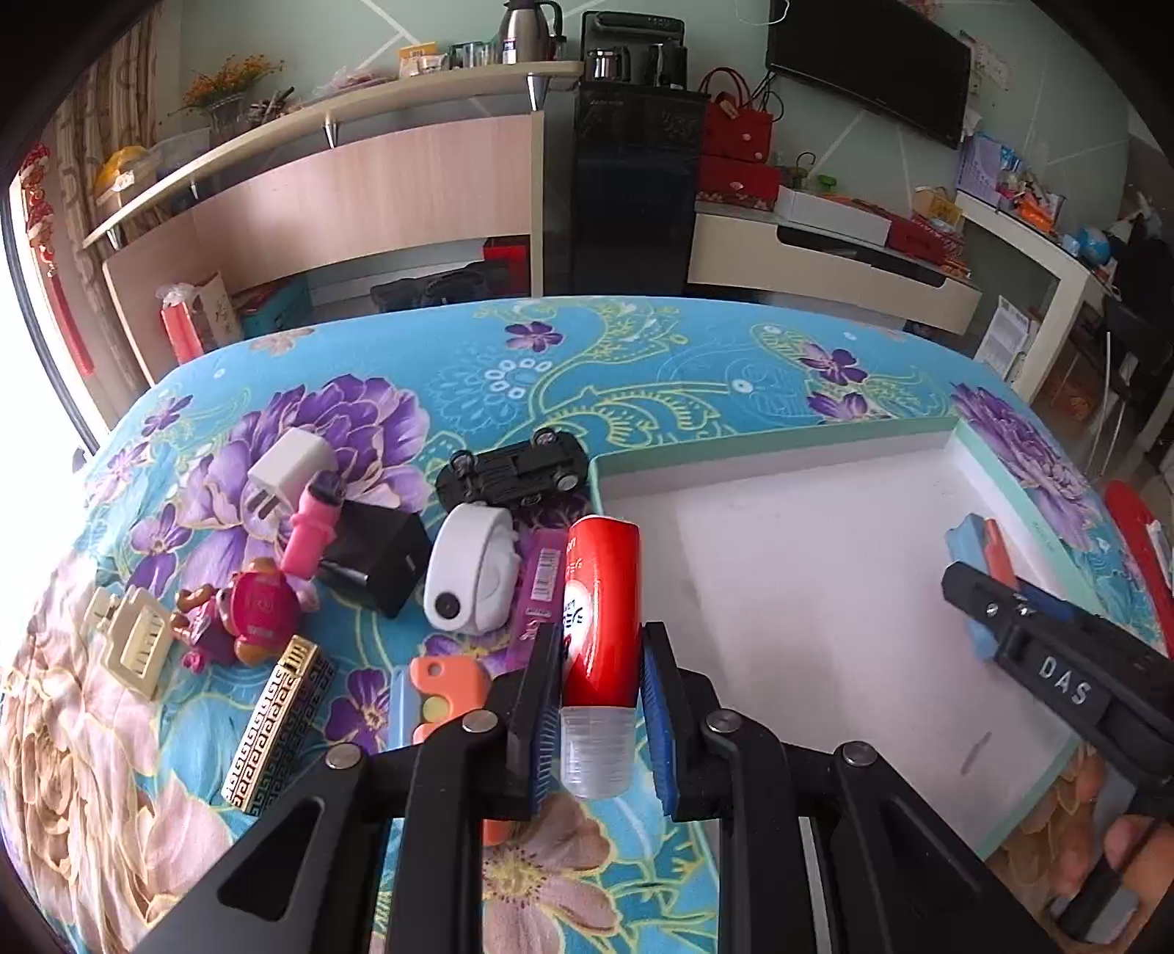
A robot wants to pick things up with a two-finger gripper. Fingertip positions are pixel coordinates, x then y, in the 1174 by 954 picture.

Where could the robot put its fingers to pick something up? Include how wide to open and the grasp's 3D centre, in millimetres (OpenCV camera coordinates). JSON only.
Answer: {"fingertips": [[415, 575], [541, 590]], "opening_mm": 55, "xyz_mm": [-50, 27, 181]}

